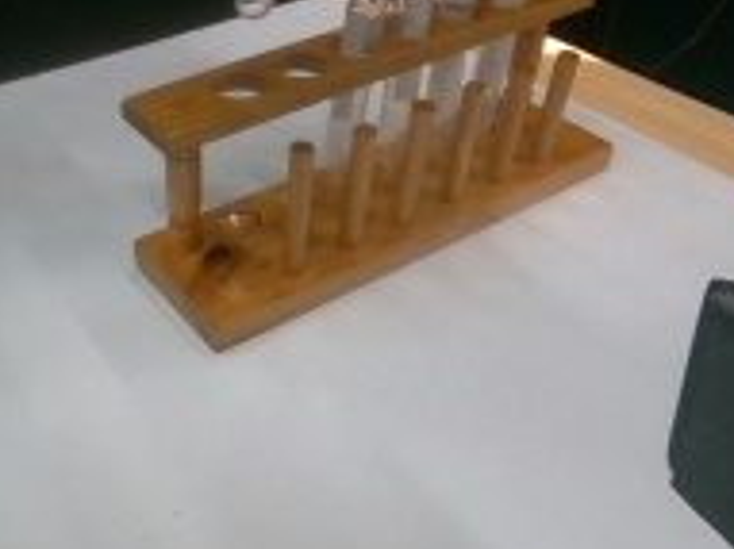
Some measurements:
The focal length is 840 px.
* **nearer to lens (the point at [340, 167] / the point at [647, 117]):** point at [340, 167]
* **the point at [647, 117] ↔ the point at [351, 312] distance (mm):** 281
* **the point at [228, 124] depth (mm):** 307
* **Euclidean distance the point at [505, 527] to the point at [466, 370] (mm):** 69
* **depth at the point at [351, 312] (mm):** 355
